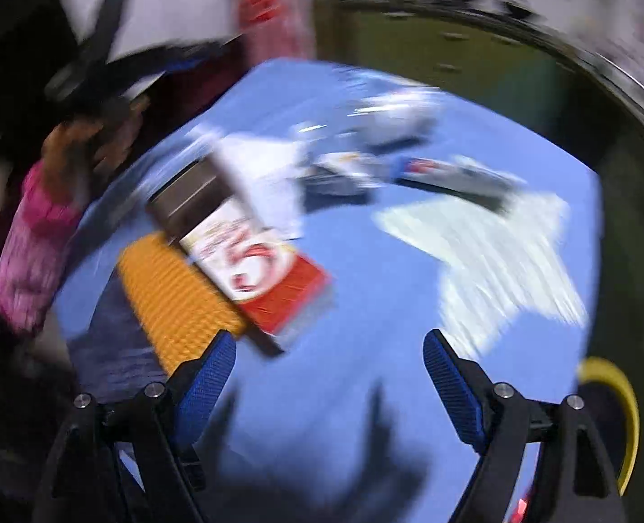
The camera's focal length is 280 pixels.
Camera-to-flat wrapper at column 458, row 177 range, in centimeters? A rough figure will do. 23
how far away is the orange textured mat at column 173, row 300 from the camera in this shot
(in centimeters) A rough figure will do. 19
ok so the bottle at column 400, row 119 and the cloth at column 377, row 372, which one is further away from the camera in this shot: bottle
